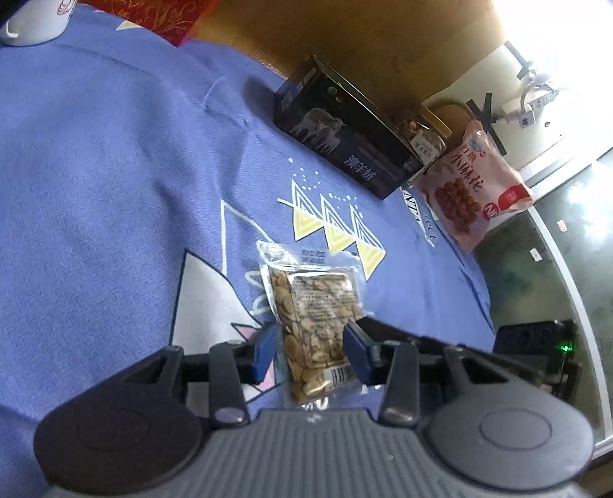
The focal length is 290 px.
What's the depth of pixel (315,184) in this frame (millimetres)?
275 mm

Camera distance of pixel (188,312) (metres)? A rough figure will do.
0.13 m

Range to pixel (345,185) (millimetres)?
333 mm

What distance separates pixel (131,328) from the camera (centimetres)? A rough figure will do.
10 cm

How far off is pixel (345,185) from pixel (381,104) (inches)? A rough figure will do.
11 in

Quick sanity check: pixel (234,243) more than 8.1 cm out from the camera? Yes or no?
yes

